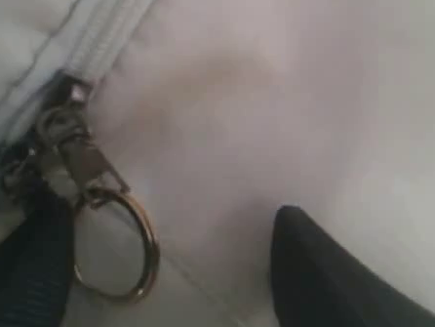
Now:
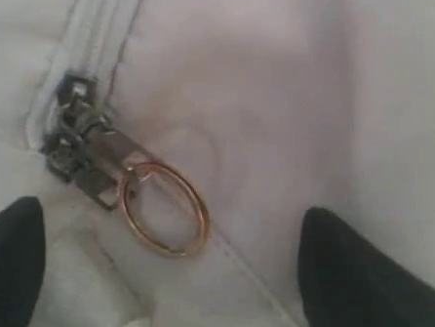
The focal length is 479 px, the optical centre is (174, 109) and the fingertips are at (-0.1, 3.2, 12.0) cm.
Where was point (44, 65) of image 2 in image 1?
[27, 60]
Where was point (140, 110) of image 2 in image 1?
[124, 123]
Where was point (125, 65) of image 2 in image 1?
[119, 72]
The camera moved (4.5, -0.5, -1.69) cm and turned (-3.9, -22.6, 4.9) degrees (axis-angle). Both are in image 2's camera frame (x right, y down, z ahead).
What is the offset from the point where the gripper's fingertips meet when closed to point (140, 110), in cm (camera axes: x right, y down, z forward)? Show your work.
Match in image 1: (124, 123)
Lens distortion: small
Corrected for the turn = (124, 123) rotated by (3.9, 22.6, -4.9) degrees = (317, 86)
Shift in x = 317 - 140 = 177 px
Pixels from centre = 317 - 174 = 143 px
Depth = (focal length × move right - pixels from centre × move ahead) / shift = (479 × 4.5 - 143 × (-1.69)) / 177 = (2155.5 - (-241.67)) / 177 = 2397.17 / 177 = 13.5 cm
Right of the camera = (x - centre x) × depth / focal length = (140 - 174) × 13.5 / 479 = -1.0 cm
Down from the camera = (y - centre y) × depth / focal length = (110 - 109) × 13.5 / 479 = 0.0 cm
From the fingertips = (right, down, depth) - fingertips = (-1.0, 0.0, 13.5) - (-0.1, 3.2, 12.0) = (-0.9, -3.2, 1.5) cm
Between the fingers? no
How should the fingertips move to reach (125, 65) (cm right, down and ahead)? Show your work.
Match in image 1: (119, 72)
Lens distortion: small
Corrected for the turn = (119, 72) rotated by (3.9, 22.6, -4.9) degrees = (307, 33)
Shift in x = 307 - 125 = 182 px
Pixels from centre = 307 - 174 = 133 px
Depth = (focal length × move right - pixels from centre × move ahead) / shift = (479 × 4.5 - 133 × (-1.69)) / 182 = (2155.5 - (-224.77)) / 182 = 2380.27 / 182 = 13.1 cm
Right of the camera = (x - centre x) × depth / focal length = (125 - 174) × 13.1 / 479 = -1.3 cm
Down from the camera = (y - centre y) × depth / focal length = (65 - 109) × 13.1 / 479 = -1.2 cm
From the fingertips = (right, down, depth) - fingertips = (-1.3, -1.2, 13.1) - (-0.1, 3.2, 12.0) = (-1.2, -4.4, 1.1) cm
Between the fingers? no
